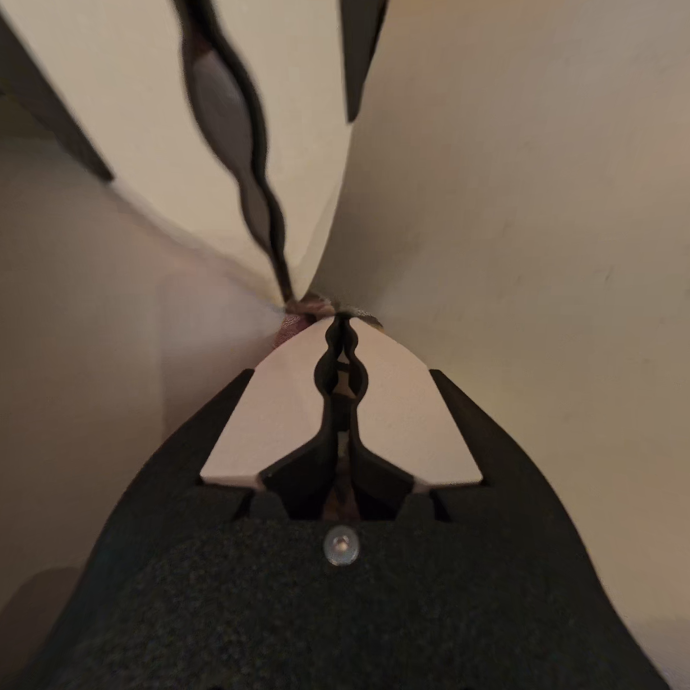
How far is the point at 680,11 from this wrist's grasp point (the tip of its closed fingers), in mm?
252

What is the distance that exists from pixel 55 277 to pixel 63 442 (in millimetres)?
83

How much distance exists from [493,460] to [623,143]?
19.4 centimetres

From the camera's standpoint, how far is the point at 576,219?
0.493 ft

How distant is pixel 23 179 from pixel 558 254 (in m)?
0.28

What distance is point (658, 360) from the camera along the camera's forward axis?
144 mm

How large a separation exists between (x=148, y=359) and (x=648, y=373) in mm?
249

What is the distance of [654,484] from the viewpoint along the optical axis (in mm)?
139

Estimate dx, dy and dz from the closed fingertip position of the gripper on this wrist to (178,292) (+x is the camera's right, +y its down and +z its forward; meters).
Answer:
(-0.084, -0.016, 0.005)

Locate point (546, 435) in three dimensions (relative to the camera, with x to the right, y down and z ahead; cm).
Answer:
(9.9, 4.4, 14.2)

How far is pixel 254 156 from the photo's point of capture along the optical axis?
79 mm

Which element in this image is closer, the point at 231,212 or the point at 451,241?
the point at 231,212

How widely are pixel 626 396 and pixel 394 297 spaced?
125mm

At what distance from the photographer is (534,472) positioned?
6.5 cm

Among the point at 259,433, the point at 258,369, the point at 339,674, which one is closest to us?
the point at 339,674

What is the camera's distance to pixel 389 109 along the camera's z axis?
15.5 centimetres

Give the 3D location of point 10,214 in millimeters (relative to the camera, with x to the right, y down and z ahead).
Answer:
(-173, -68, 150)

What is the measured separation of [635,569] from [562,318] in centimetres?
12.2

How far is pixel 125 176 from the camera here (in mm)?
64

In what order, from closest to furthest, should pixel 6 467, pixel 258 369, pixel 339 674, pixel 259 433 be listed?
pixel 339 674 → pixel 259 433 → pixel 258 369 → pixel 6 467

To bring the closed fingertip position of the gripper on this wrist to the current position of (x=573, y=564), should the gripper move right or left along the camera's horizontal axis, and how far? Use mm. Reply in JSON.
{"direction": "right", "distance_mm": 41}

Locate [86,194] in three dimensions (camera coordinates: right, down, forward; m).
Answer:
(-0.135, -0.079, 0.151)

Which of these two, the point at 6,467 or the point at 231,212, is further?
the point at 6,467

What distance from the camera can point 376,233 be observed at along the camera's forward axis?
0.492ft

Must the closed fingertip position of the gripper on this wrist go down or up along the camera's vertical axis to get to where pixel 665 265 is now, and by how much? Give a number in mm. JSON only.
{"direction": "up", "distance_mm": 30}

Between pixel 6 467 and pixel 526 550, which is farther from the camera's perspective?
pixel 6 467

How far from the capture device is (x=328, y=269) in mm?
149
